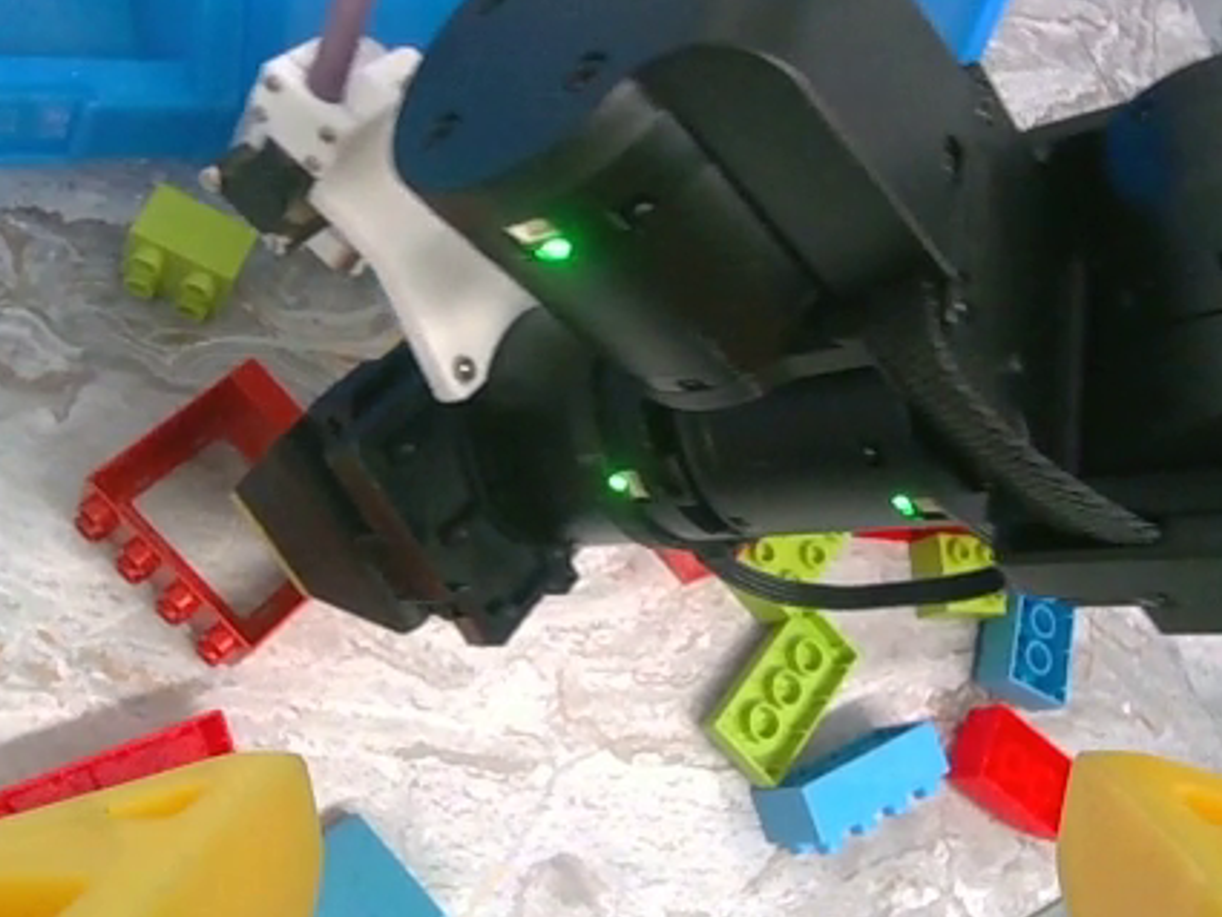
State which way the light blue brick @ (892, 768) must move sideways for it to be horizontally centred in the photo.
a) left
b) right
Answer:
a) left
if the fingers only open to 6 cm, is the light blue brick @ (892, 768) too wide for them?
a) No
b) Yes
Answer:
a) No
